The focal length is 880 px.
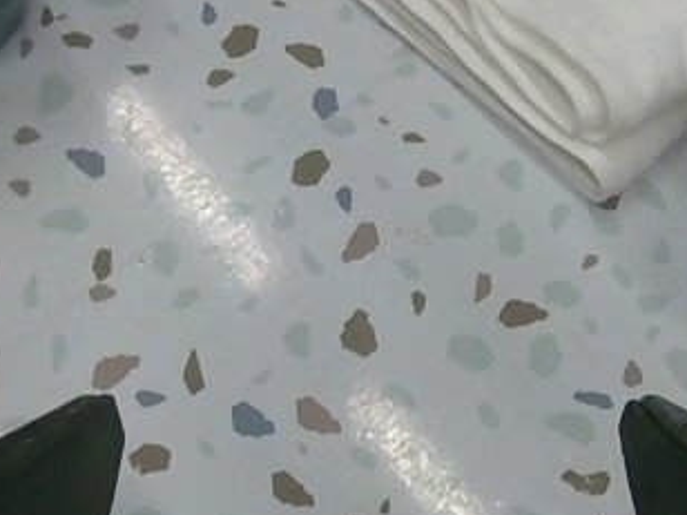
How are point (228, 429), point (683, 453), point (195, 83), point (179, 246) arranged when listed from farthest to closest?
point (195, 83)
point (179, 246)
point (228, 429)
point (683, 453)

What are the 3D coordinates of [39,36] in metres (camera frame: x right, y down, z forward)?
(-0.138, -0.100, 0.409)

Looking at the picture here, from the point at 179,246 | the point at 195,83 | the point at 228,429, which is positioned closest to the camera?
the point at 228,429

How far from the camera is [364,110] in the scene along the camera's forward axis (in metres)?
0.399

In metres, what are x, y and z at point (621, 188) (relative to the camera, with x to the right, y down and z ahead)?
(0.120, -0.030, 0.376)

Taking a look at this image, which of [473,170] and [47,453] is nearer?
[47,453]

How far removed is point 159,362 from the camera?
0.360 meters

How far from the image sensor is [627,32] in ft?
1.219

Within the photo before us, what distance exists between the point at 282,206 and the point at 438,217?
68 mm

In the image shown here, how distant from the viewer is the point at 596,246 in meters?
0.378

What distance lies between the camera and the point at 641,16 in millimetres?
376

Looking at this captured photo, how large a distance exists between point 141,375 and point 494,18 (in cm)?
21.1

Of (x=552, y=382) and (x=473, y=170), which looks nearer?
(x=552, y=382)

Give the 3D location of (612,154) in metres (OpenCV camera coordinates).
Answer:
(0.113, -0.043, 0.367)

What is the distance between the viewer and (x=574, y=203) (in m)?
0.385

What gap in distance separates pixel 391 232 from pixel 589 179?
0.290 feet

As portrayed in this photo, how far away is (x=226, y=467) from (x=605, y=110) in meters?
0.209

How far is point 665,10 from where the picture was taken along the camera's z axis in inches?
14.89

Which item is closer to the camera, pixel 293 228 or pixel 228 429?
pixel 228 429

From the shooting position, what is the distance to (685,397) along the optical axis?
1.171 feet

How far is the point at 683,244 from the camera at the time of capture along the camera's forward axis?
379 millimetres

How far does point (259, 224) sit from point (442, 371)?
10.0 cm

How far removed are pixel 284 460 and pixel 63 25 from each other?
0.223 metres
